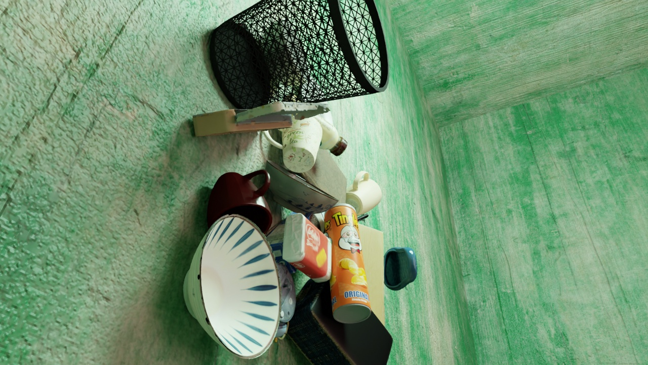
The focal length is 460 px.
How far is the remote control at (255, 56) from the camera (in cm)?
91.0
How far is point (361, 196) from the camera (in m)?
1.123
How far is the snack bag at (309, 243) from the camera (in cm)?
75.2
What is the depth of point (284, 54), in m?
0.924
